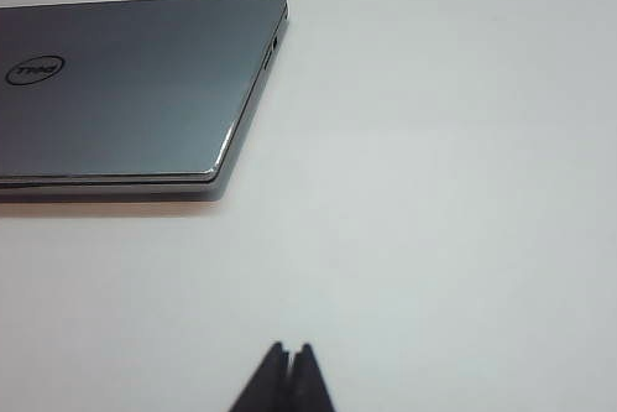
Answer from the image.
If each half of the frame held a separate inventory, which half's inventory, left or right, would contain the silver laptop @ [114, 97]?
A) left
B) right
A)
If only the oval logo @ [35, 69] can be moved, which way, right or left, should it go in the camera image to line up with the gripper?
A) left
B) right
B)
